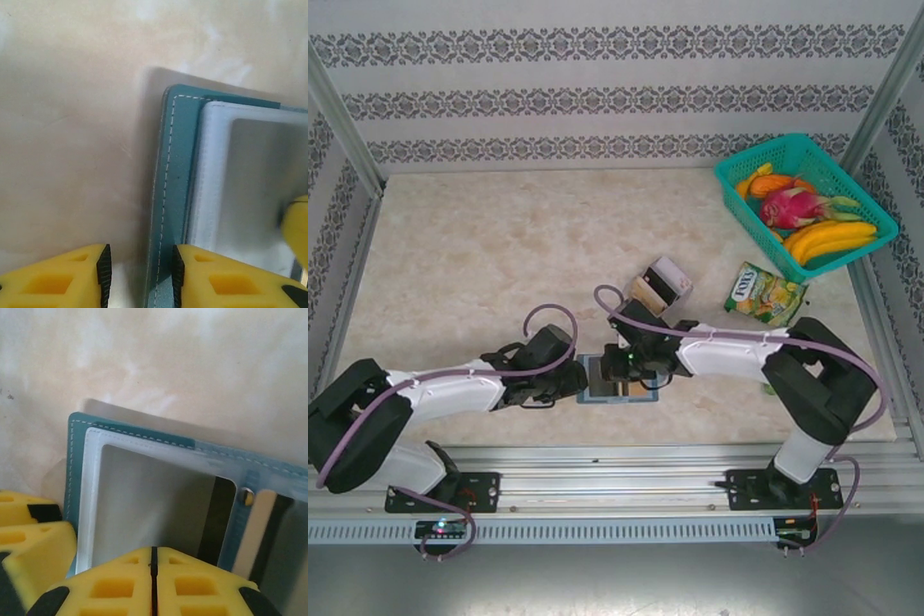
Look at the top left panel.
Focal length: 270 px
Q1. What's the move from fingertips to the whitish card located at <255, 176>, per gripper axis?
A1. 1.7 inches to the right, then 0.7 inches up, then 0.9 inches forward.

